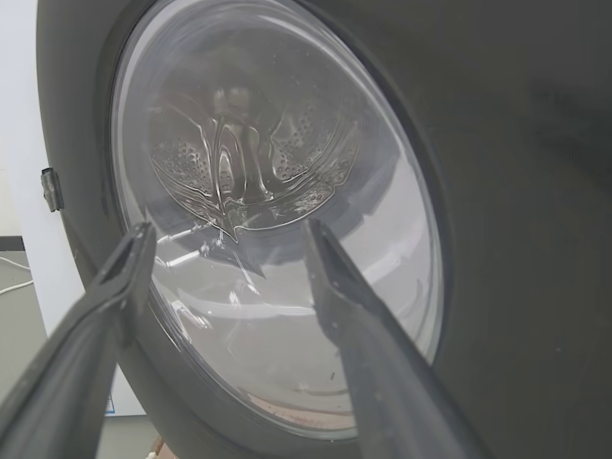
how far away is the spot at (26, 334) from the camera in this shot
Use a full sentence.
The depth of the spot at (26, 334) is 744 millimetres.
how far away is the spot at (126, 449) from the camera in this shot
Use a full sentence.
The depth of the spot at (126, 449) is 573 millimetres.
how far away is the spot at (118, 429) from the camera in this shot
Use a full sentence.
The depth of the spot at (118, 429) is 597 millimetres.
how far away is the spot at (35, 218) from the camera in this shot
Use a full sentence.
The depth of the spot at (35, 218) is 398 millimetres.
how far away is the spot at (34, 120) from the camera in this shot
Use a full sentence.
The depth of the spot at (34, 120) is 344 millimetres.
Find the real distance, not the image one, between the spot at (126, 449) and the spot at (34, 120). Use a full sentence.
From the spot at (126, 449) to the spot at (34, 120) it is 529 millimetres.
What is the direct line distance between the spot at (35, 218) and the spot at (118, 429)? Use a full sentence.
The real-world distance between the spot at (35, 218) and the spot at (118, 429) is approximately 406 millimetres.
